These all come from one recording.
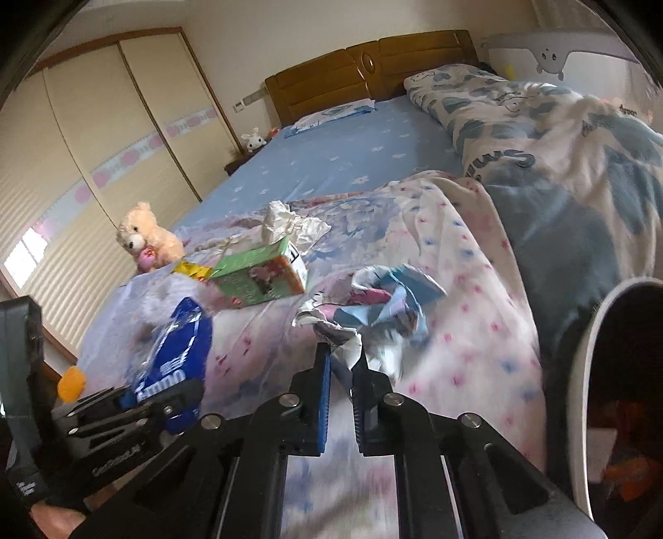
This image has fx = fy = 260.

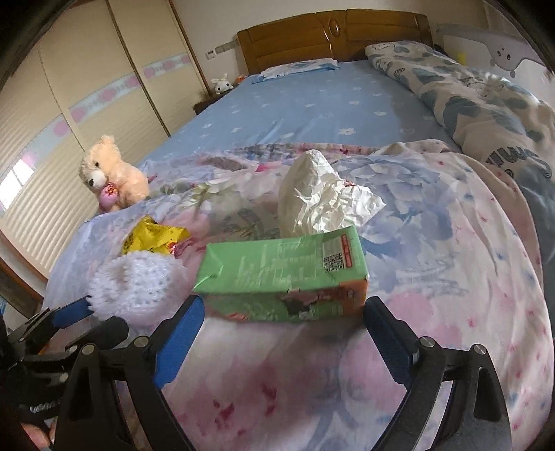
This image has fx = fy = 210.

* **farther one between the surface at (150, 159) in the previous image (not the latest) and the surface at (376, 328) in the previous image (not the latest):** The surface at (150, 159) in the previous image (not the latest).
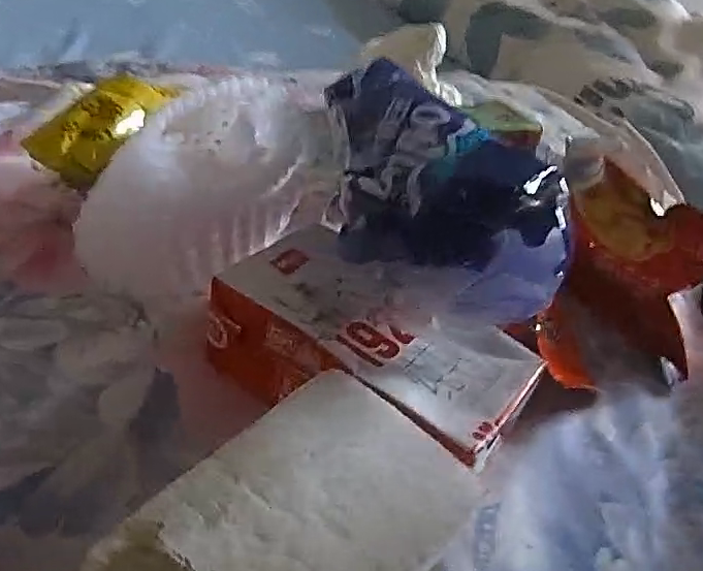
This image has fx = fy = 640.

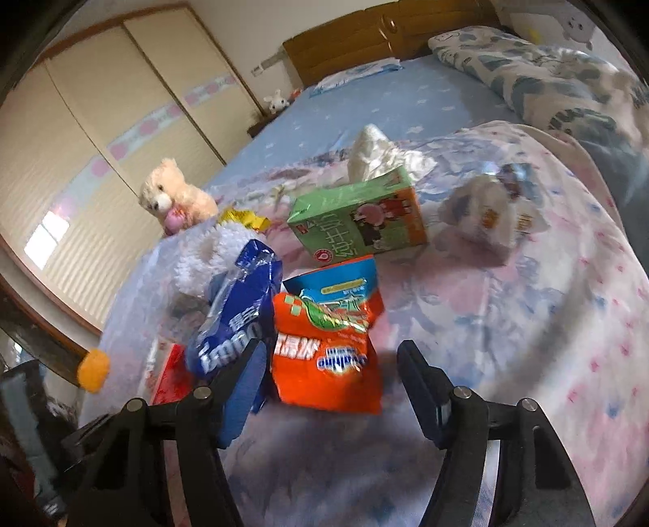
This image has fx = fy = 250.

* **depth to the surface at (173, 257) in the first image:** 20.2 inches.
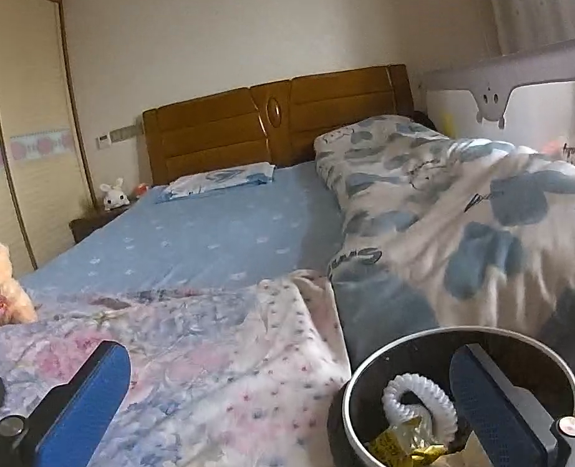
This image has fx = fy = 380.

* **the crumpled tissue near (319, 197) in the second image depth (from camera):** 4.8 inches.
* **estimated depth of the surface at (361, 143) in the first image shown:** 31.9 inches.
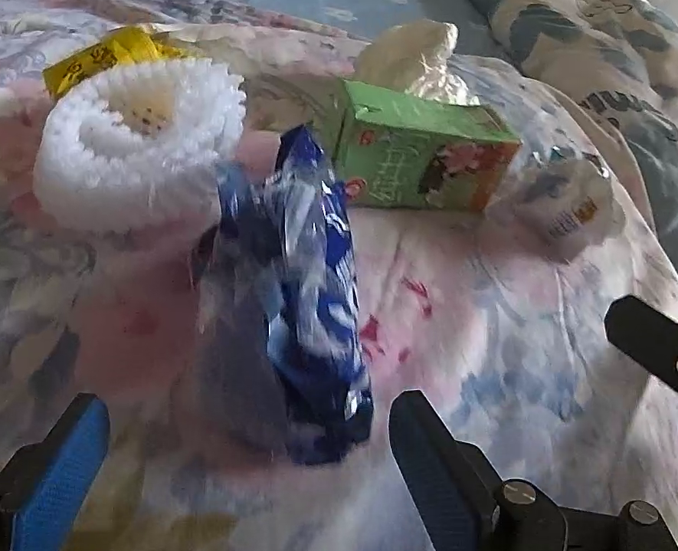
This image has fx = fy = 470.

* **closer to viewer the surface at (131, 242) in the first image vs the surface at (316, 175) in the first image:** The surface at (131, 242) in the first image.
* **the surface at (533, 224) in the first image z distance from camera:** 7.0 inches.
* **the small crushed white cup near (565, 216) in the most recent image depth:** 8.5 inches.
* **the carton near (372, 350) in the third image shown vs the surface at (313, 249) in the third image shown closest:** The carton near (372, 350) in the third image shown.
